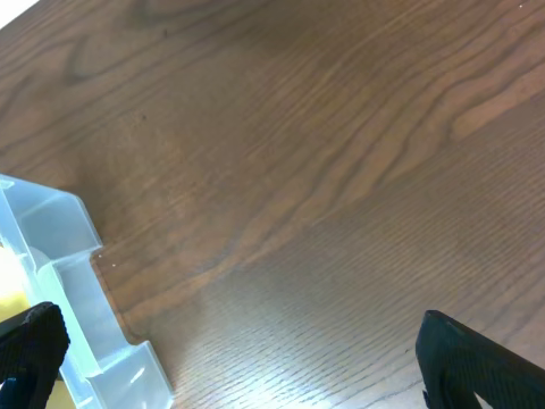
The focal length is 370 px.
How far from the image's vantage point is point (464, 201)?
0.337 meters

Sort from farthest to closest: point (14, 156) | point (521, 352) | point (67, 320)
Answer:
point (14, 156)
point (521, 352)
point (67, 320)

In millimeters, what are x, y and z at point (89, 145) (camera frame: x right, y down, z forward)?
(-187, -60, 358)

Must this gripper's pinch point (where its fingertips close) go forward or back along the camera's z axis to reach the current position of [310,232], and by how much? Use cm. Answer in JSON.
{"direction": "forward", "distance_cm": 24.9}

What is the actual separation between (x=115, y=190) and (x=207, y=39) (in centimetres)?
17.5

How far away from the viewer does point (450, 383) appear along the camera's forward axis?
91mm

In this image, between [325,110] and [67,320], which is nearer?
[67,320]

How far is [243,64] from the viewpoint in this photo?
35.1cm

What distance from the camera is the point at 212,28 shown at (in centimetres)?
35.4

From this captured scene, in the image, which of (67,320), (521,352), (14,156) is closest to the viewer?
(67,320)

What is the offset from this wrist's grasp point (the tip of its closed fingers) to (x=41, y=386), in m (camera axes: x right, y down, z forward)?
(-0.042, 0.006, -0.018)

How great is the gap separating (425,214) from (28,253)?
0.314m

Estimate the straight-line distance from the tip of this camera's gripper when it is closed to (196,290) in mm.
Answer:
266

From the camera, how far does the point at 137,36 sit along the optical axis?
358 millimetres

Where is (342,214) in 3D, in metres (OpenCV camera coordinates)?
(0.062, 0.009, 0.343)

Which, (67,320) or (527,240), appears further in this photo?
(527,240)

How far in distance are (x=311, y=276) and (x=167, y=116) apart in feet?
0.678

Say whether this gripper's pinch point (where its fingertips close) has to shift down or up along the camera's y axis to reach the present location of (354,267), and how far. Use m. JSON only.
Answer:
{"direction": "down", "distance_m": 0.022}

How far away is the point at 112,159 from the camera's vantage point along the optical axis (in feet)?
1.170

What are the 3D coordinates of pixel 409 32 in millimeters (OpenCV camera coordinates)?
(123, -155, 343)

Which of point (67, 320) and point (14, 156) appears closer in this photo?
point (67, 320)

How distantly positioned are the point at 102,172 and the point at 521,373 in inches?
14.29

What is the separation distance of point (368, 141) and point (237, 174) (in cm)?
12.3

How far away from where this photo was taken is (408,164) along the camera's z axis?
0.341 meters

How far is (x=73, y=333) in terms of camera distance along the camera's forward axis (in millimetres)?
234

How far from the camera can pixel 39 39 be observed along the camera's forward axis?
36.4 centimetres

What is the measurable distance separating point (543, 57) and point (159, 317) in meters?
0.415
